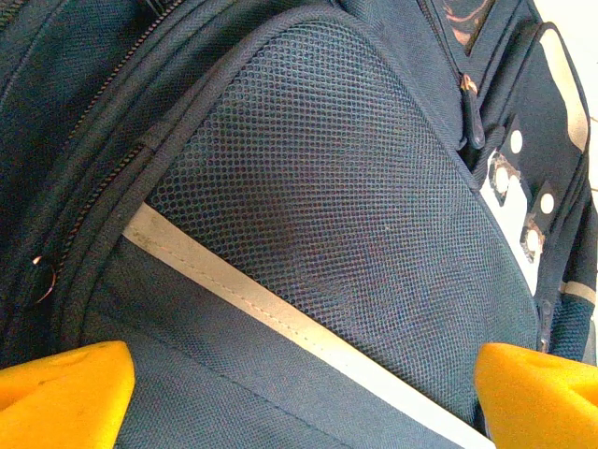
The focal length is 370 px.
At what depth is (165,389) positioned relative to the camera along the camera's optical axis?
0.104 metres

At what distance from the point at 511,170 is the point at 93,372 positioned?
9.33 inches

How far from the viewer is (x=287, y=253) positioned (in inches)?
4.71

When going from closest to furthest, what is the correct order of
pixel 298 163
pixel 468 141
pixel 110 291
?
pixel 110 291 → pixel 298 163 → pixel 468 141

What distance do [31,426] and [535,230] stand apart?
0.281 m

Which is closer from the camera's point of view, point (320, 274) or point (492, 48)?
point (320, 274)

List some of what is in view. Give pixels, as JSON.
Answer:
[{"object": "fine mesh pocket", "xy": [346, 206]}]

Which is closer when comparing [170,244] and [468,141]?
[170,244]

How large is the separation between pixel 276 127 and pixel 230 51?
0.085ft

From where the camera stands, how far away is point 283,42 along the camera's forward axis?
0.117 meters

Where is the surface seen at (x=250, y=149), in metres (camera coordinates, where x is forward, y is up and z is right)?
(0.113, 0.024, -0.014)

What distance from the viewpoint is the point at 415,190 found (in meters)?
0.153

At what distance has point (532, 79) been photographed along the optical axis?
0.240 m

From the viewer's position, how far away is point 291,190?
122mm

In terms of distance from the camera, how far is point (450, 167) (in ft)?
0.535

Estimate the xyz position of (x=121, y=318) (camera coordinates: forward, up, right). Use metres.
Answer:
(0.100, -0.025, -0.048)

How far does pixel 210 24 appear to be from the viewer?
4.64 inches

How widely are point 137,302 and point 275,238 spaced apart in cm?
4.4
